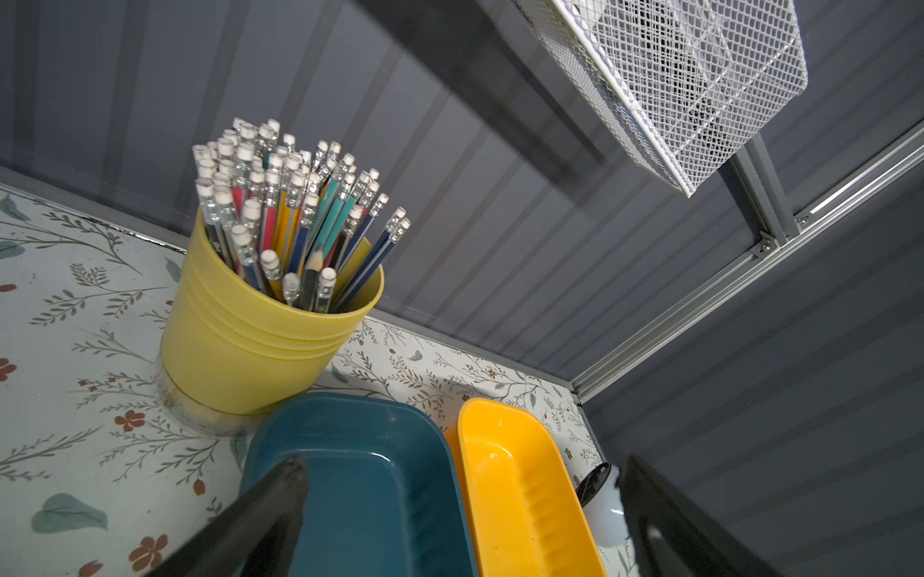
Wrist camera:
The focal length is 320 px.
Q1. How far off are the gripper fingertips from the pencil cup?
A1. about 0.156 meters

